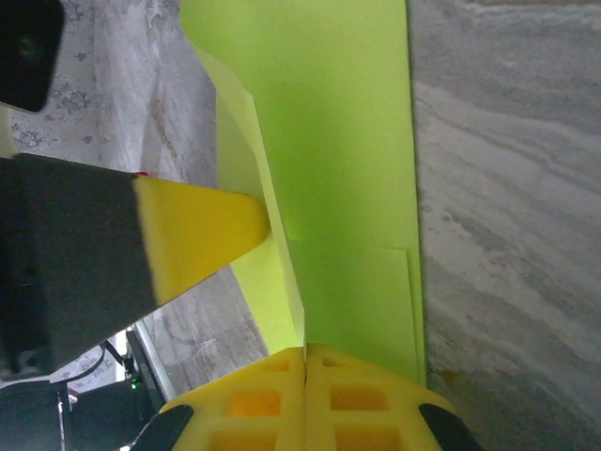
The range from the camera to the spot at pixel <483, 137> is 67 mm.
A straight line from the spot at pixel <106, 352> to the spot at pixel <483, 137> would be 488 mm long.
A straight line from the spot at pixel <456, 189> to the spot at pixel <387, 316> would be 35 mm long.
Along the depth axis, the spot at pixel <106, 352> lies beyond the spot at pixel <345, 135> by 345 mm.
